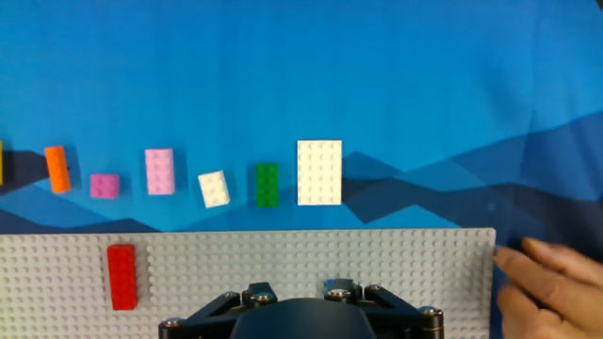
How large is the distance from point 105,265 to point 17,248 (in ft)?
0.22

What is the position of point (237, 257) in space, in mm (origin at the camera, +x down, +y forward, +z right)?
(62, 323, -51)

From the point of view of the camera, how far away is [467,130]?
31.4cm

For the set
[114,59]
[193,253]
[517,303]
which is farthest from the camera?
[193,253]

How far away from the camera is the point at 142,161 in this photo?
0.31m

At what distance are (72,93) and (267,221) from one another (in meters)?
0.17

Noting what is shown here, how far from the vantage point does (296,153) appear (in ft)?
1.03

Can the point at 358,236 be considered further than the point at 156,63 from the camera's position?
Yes

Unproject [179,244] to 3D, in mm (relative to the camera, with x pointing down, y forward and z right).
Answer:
(52, 322, -95)

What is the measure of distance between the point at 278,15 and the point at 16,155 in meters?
0.21

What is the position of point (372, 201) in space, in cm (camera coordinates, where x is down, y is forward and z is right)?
(1.9, 32.1, 5.1)

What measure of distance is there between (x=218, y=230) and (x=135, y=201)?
0.07 meters

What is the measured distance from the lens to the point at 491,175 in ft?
1.05

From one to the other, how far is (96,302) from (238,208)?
13.3 centimetres

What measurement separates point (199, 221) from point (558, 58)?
0.944ft

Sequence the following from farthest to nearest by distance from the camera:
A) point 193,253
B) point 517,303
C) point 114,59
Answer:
point 193,253
point 114,59
point 517,303

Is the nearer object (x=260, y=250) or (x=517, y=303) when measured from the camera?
(x=517, y=303)

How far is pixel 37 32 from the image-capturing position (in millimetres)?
296

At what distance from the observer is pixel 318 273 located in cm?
32.7

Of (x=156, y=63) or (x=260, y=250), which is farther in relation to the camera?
(x=260, y=250)

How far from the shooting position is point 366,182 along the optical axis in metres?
0.32

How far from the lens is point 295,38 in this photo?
0.30 metres

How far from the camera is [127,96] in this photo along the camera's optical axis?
0.30 m
